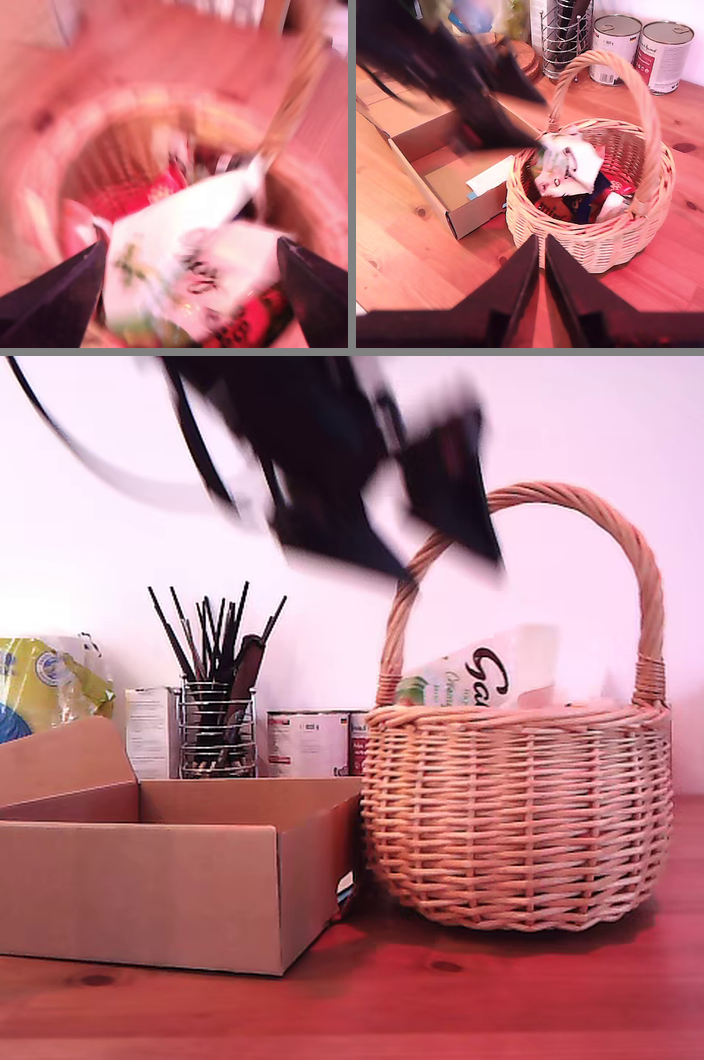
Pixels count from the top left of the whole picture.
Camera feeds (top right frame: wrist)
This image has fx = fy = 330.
Q: What's the camera depth reading for the spot at (520, 260)?
A: approximately 0.105 m
Q: Tell me how far into the scene the spot at (570, 209) sits, measured from the camera.
A: approximately 0.409 m
Q: Check: the pale paper slip at (489, 177) nearer than 1 m to camera? Yes or no?
A: yes
Q: I want to know how far the spot at (699, 277) is from the camera.
A: approximately 0.421 m
